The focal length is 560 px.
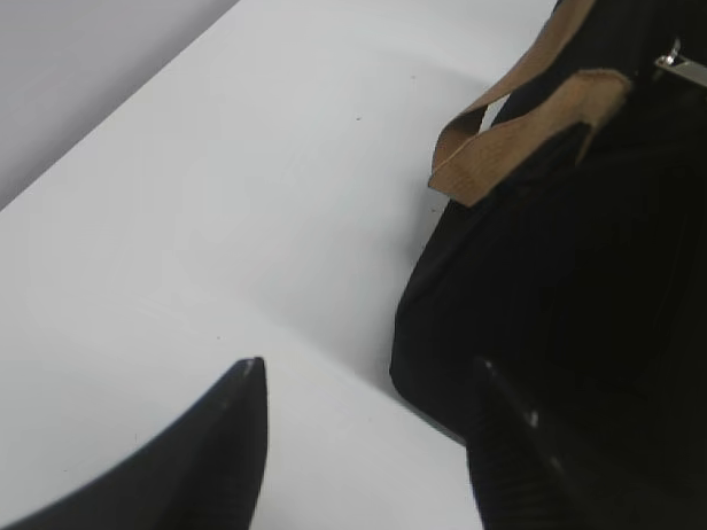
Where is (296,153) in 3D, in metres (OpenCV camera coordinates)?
(-0.038, -0.076, 0.379)

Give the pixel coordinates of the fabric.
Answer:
(584, 291)

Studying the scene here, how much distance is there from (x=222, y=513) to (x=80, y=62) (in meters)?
0.378

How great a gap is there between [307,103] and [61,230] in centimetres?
18.0

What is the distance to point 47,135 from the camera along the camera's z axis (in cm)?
37.8

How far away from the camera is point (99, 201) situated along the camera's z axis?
1.168 feet

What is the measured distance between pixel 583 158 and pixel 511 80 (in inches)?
4.20

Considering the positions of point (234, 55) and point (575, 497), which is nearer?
point (575, 497)

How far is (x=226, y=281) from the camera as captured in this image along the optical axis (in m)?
0.330

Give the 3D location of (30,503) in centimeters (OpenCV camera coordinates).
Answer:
(-14.8, 10.9, 26.4)

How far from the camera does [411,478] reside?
0.274 metres

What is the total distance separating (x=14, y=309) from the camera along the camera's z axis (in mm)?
316

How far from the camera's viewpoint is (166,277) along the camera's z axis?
33.0 cm

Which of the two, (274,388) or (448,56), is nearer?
(274,388)

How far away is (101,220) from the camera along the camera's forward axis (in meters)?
0.349

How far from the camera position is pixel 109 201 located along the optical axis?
1.169ft

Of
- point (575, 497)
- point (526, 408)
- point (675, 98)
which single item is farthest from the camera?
point (675, 98)
